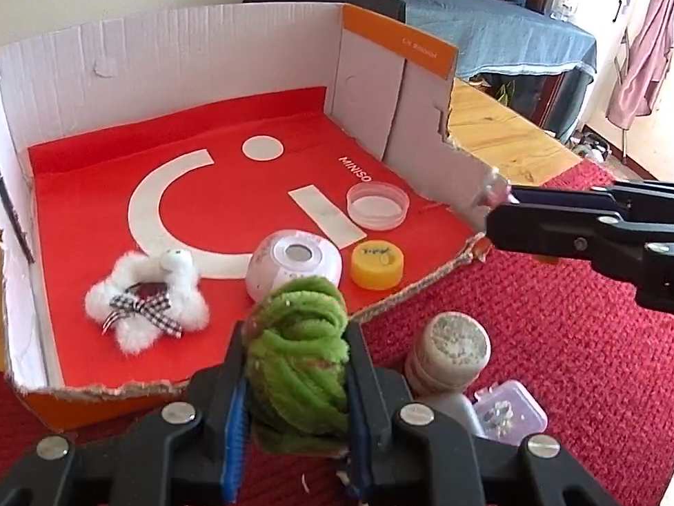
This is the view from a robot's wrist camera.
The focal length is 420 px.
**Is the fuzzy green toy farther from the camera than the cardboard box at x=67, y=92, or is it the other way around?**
cardboard box

